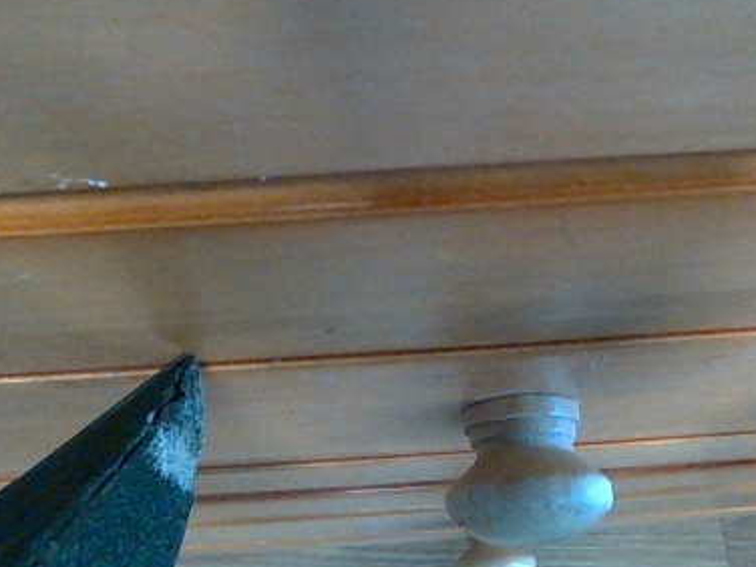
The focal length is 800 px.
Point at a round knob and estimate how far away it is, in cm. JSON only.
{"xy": [529, 491], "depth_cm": 11.6}
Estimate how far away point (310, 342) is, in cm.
9.7
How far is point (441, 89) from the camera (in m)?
0.058
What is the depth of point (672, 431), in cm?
14.5
